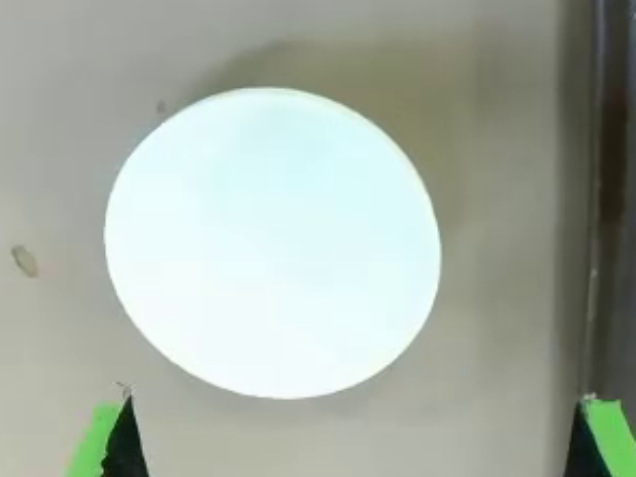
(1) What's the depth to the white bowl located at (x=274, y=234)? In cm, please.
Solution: ~25.4 centimetres.
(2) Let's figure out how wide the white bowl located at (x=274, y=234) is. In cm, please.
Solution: ~11.2 centimetres.
